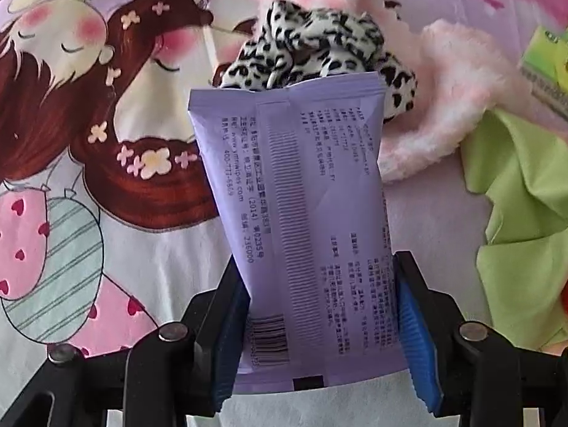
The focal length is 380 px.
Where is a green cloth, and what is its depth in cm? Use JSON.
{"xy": [543, 195], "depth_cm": 13.8}
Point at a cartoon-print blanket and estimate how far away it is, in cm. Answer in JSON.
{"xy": [55, 212], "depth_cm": 15.6}
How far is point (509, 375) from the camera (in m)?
0.062
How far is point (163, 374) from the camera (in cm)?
6.4
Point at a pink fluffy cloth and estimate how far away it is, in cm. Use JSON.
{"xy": [465, 75], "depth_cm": 14.8}
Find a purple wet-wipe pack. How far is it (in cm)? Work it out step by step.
Pixel: (290, 159)
Opposite edges: (229, 241), (387, 225)
Size in the image = √((387 - 229)² + (241 - 225)²) = 159 px
Actual size ≈ 4.4 cm
Depth = focal length · actual size / size in the image = 380 · 4.4 / 159 = 10.5 cm
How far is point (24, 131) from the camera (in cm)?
17.5
